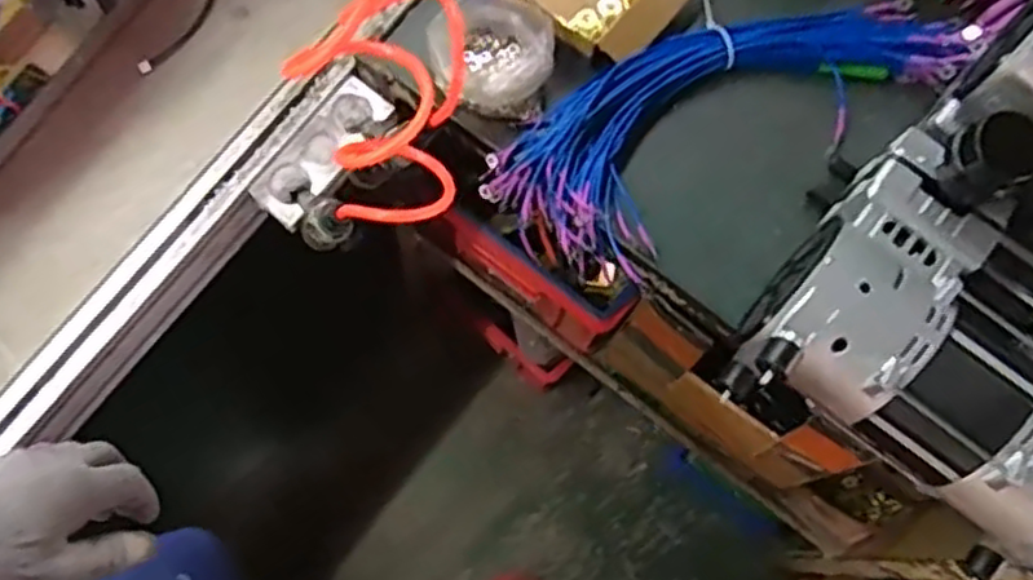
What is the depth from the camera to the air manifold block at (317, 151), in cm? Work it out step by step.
Edges: (377, 91), (268, 215)
Real span across the line of sight ≈ 15.7 cm
Span in pixels = √((377 - 268)² + (215 - 91)²) = 165 px
Focal length ≈ 850 px
Depth = focal length × real span / span in pixels = 850 × 15.7 / 165 = 80.9 cm
